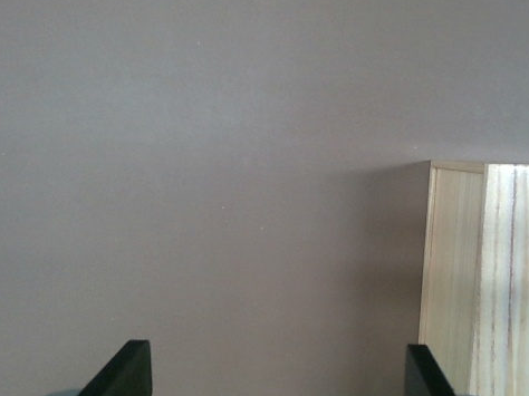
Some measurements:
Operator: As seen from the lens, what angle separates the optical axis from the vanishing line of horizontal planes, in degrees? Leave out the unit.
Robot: 82
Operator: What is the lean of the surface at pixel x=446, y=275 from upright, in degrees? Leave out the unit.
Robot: 2
